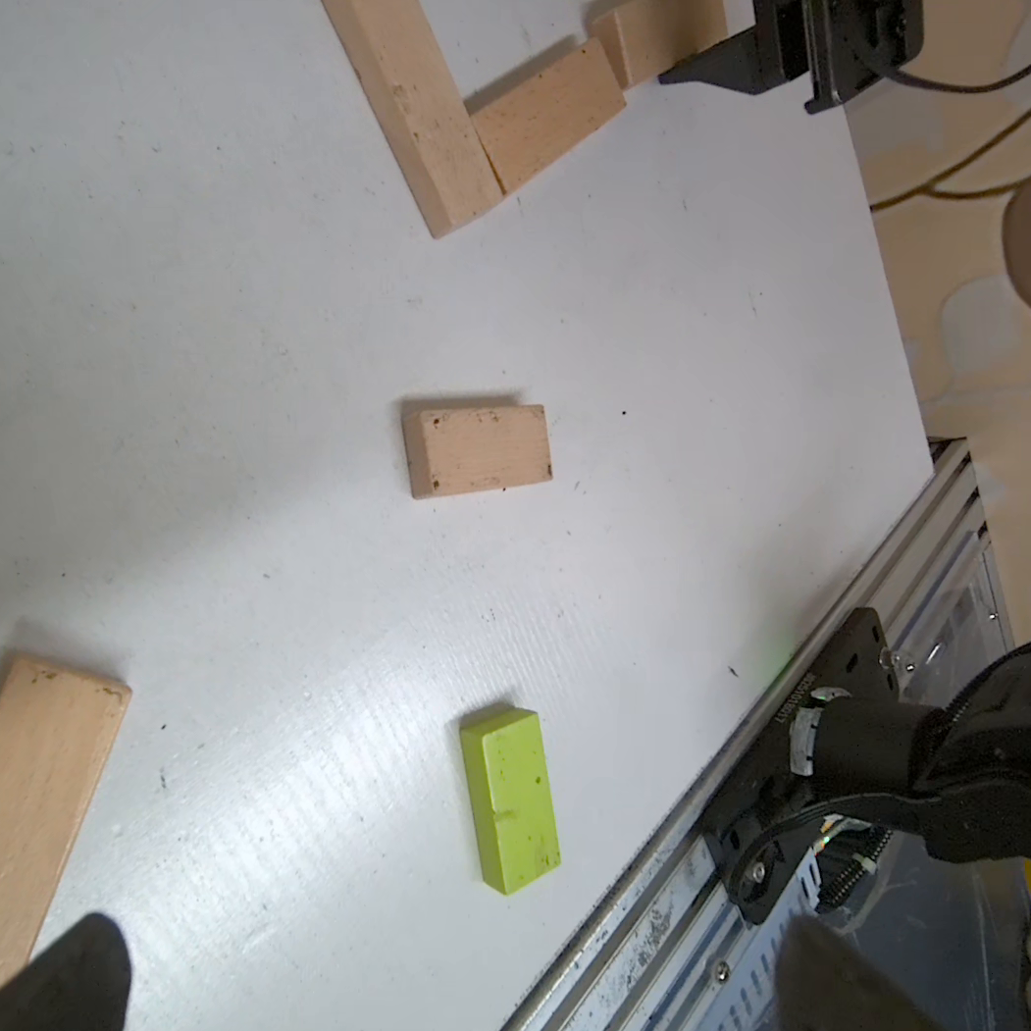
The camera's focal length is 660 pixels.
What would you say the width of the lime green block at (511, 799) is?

0.032 metres

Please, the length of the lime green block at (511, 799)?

0.062 metres

